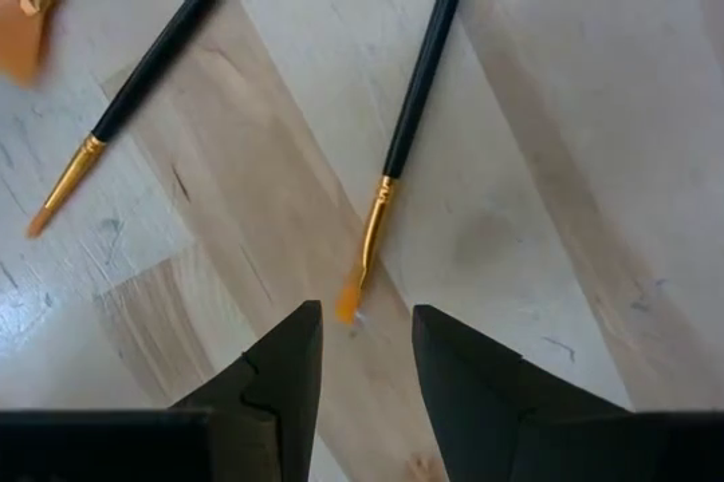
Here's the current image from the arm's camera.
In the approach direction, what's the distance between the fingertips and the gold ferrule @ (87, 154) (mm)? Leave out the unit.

21

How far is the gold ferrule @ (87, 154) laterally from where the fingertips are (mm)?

left: 75

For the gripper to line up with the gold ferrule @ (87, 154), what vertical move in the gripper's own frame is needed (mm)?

up: 39

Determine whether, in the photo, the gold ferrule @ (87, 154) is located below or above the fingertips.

above

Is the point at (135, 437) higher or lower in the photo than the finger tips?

lower

